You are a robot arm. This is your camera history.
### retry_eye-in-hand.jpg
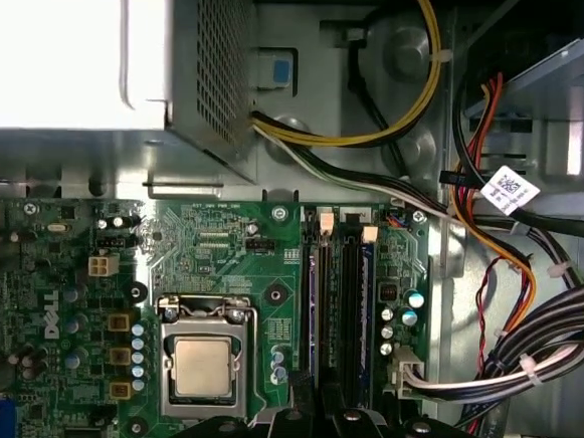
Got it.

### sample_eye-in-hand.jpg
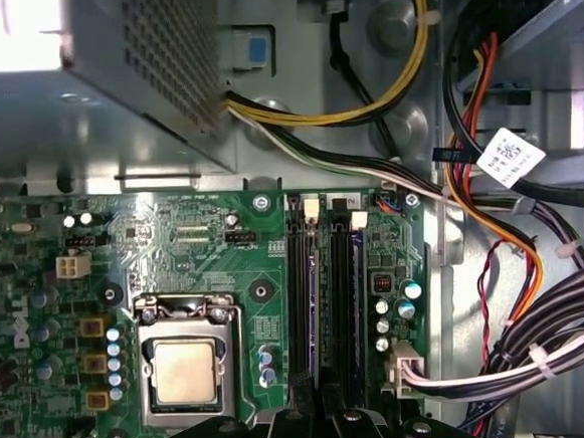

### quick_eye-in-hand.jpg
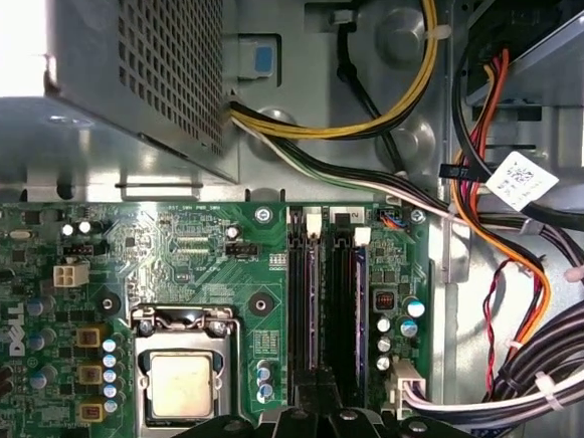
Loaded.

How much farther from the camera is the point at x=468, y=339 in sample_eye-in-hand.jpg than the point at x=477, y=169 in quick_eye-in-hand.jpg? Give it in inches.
3.2 inches
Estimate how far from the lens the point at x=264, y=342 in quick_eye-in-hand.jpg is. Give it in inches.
7.5 inches
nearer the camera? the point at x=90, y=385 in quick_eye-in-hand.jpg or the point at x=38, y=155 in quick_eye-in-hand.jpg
the point at x=38, y=155 in quick_eye-in-hand.jpg
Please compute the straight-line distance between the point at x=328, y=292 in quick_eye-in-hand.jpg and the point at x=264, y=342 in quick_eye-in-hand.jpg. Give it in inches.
1.6 inches
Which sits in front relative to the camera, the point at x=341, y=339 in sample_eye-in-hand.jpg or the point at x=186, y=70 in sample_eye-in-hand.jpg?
the point at x=186, y=70 in sample_eye-in-hand.jpg
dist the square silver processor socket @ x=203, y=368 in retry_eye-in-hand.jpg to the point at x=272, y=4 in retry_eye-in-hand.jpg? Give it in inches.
7.8 inches
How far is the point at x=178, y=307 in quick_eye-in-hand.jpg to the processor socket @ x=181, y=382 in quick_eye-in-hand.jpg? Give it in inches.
1.4 inches
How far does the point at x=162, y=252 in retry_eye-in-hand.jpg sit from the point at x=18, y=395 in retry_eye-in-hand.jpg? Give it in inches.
4.4 inches
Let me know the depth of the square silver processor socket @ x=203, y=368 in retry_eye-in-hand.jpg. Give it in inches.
8.1 inches
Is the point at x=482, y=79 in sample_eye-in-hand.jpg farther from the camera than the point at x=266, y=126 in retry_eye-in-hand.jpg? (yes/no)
no
